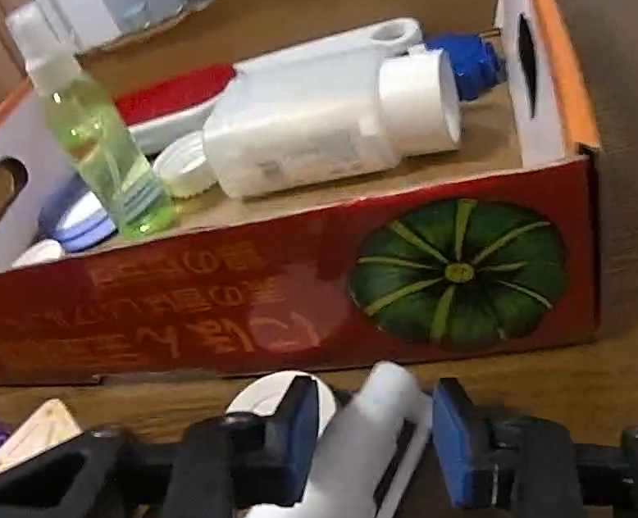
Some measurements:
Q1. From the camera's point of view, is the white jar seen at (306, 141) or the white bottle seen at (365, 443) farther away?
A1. white jar

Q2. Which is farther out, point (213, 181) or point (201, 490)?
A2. point (213, 181)

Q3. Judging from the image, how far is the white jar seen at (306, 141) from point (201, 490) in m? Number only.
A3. 0.190

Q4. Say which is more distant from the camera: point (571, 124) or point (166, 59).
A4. point (166, 59)

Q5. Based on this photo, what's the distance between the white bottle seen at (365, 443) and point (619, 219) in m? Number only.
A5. 0.122

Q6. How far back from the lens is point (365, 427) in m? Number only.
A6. 0.152

